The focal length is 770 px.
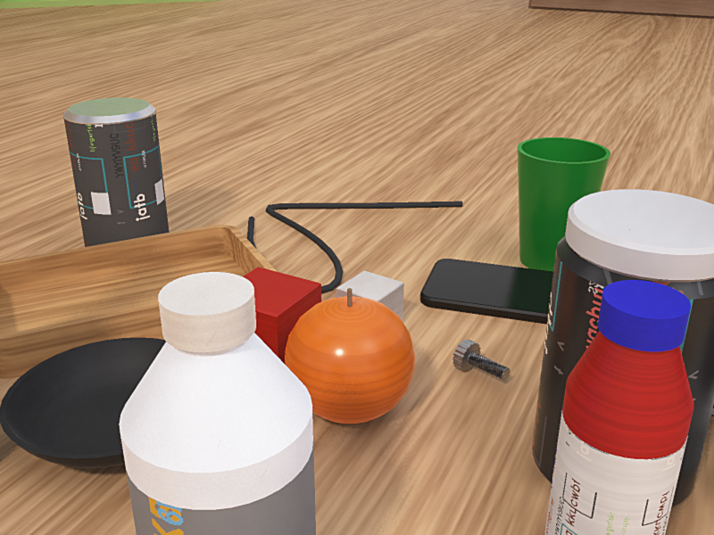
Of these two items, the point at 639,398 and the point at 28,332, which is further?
the point at 28,332

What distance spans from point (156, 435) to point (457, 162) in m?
0.656

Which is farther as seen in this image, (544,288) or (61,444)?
(544,288)

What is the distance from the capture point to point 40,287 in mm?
564

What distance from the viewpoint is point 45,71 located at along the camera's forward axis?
1297 mm

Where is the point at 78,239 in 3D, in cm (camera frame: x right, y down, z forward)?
(-23.8, -2.4, 65.5)

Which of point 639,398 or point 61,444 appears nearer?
point 639,398

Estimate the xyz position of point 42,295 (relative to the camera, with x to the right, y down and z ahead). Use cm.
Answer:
(-22.7, 2.0, 55.5)

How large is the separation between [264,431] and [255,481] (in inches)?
0.63

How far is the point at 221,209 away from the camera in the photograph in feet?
2.357

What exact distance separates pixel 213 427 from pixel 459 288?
34.2 centimetres

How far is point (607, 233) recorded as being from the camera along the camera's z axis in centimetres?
31.6

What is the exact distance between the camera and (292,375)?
26.6 centimetres

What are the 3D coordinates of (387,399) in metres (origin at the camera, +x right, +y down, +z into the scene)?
(0.016, 0.069, 0.401)

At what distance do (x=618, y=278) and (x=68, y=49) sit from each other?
141.9cm

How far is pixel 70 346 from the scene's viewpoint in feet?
1.552

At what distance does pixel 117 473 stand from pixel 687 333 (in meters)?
0.277

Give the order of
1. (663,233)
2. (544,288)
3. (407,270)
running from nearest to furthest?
(663,233)
(544,288)
(407,270)

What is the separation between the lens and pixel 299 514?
263mm

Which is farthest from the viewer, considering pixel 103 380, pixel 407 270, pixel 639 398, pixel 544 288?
pixel 407 270

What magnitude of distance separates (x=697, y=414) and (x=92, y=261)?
1.396 feet

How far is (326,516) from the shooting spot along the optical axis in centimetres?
36.1

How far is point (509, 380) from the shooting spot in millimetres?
464
